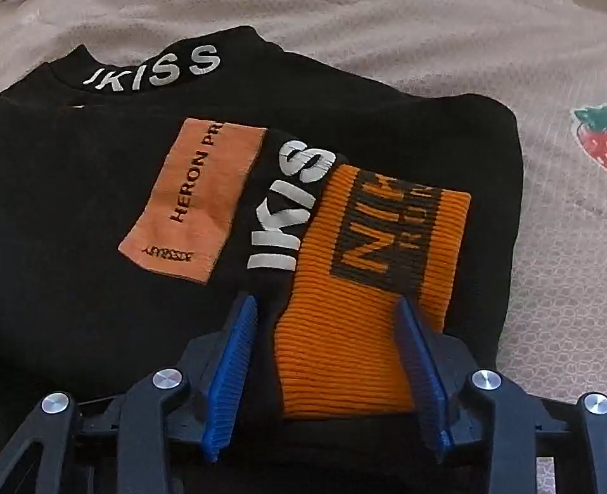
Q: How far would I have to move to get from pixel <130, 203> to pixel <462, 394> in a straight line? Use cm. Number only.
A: 13.9
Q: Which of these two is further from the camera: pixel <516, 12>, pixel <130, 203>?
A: pixel <516, 12>
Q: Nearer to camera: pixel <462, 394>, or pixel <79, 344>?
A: pixel <462, 394>
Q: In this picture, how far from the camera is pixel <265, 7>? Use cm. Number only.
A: 24.6
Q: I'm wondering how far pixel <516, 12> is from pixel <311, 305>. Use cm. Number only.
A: 28.7
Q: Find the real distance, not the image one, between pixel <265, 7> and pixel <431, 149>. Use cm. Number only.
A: 19.2
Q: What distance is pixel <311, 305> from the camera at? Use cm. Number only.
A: 11.9
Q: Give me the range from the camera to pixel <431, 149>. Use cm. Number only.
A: 13.7
